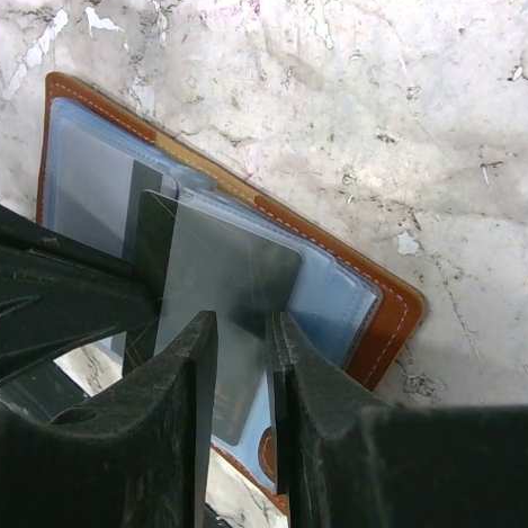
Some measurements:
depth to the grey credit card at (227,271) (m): 0.15
